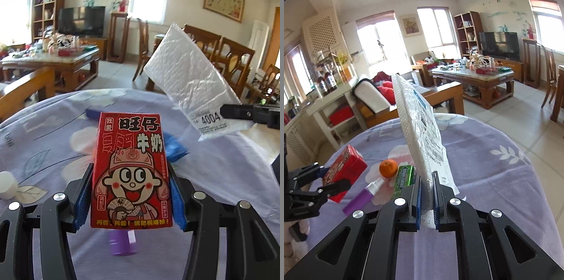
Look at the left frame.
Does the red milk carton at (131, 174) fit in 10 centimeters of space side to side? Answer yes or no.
yes
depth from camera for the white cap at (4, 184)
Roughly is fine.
15 centimeters or so.
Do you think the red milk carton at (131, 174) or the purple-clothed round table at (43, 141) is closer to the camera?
I'd say the red milk carton.
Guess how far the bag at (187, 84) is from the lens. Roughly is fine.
Its depth is about 19 centimeters.
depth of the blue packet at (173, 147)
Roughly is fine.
It's 24 centimeters away.
